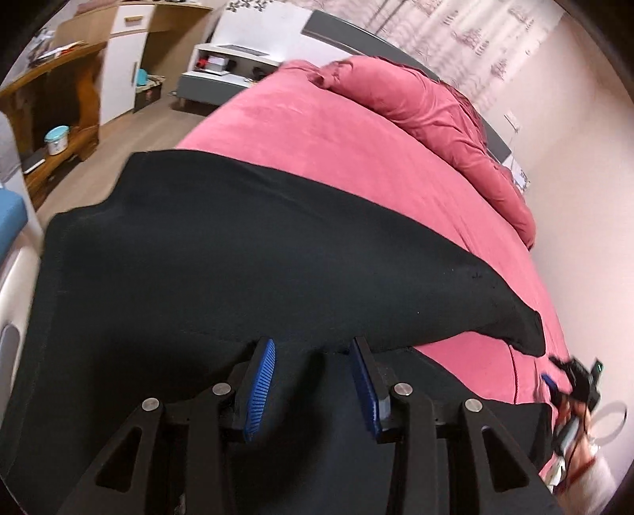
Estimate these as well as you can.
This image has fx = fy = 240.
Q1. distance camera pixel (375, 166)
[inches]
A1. about 15.1 inches

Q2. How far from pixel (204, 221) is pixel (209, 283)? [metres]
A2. about 0.053 metres

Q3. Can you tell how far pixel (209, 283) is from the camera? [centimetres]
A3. about 14.1 centimetres

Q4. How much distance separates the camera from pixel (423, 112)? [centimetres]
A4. about 73.6 centimetres

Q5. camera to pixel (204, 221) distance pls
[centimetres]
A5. about 16.4 centimetres

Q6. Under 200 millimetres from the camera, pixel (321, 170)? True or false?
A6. false

